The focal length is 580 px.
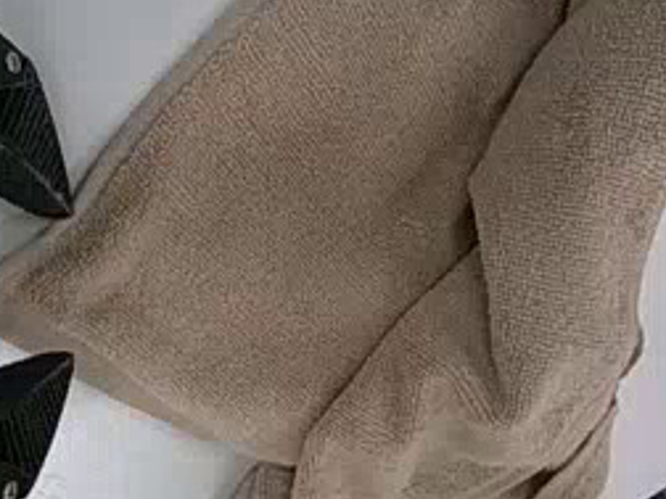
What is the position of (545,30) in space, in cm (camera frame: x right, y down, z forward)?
(8.6, -9.0, 24.8)

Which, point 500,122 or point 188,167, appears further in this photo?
point 500,122

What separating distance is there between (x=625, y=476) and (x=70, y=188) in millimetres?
498

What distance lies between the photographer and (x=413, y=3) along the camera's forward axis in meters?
0.219

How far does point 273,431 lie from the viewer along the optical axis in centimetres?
23.5

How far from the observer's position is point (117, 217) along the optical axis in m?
0.189

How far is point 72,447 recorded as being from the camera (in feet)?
0.717

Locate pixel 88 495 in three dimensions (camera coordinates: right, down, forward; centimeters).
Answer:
(-10.4, 10.5, 23.1)

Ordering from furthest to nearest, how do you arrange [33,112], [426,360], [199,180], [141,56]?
[426,360], [199,180], [141,56], [33,112]

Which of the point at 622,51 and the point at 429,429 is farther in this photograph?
the point at 429,429

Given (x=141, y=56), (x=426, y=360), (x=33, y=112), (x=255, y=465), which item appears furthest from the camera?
(x=255, y=465)

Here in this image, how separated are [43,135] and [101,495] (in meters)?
0.161

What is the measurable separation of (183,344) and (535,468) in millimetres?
166

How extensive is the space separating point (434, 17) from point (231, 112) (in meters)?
0.088

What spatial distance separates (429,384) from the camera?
0.727ft

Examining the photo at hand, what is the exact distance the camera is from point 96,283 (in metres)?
0.191

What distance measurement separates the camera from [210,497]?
0.266 m

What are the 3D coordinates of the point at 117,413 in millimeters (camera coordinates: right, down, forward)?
(-87, 67, 223)

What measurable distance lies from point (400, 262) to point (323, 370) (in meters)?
0.055

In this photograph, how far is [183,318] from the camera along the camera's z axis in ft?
0.700

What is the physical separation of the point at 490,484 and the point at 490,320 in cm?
9.3

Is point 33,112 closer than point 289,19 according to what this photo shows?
Yes

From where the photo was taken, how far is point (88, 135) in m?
0.180
